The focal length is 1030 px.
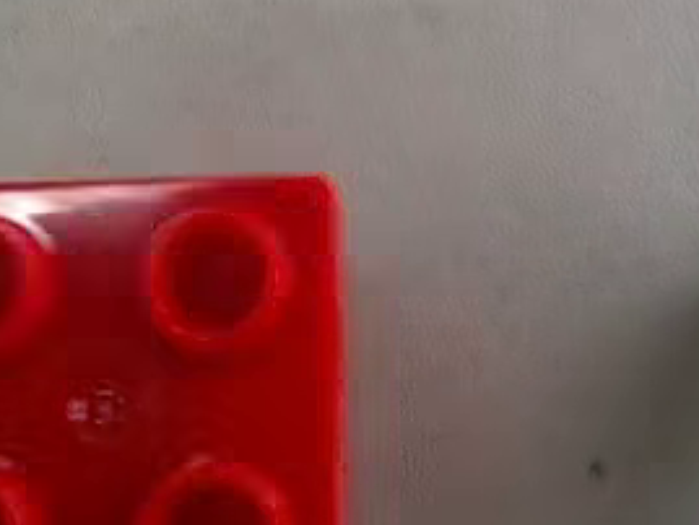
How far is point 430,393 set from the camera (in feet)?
0.333

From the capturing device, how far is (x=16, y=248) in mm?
72

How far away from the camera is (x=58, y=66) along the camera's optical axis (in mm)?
109

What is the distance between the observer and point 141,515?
0.069m

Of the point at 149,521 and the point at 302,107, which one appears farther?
the point at 302,107

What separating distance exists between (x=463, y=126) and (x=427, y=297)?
0.019 metres

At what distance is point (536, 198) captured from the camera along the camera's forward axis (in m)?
0.106

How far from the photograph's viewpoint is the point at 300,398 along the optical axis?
0.238ft

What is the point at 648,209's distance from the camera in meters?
0.107

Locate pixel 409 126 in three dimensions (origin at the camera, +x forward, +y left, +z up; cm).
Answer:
(10.8, -0.6, 1.4)

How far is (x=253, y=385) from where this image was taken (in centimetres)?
7.3

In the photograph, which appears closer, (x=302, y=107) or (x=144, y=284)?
(x=144, y=284)

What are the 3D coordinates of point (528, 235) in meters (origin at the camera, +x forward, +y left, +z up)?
(0.106, -0.018, 0.003)

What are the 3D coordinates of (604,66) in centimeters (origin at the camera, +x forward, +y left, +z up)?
(11.0, -2.7, 2.1)

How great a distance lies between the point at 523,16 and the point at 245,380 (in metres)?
0.058

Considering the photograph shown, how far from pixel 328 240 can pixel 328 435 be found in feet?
0.046

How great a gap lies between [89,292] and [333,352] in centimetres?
1.8

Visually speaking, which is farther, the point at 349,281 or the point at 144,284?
the point at 349,281

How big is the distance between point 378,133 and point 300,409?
0.043 metres

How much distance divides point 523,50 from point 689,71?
0.018 meters

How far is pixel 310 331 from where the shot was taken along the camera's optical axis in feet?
0.242
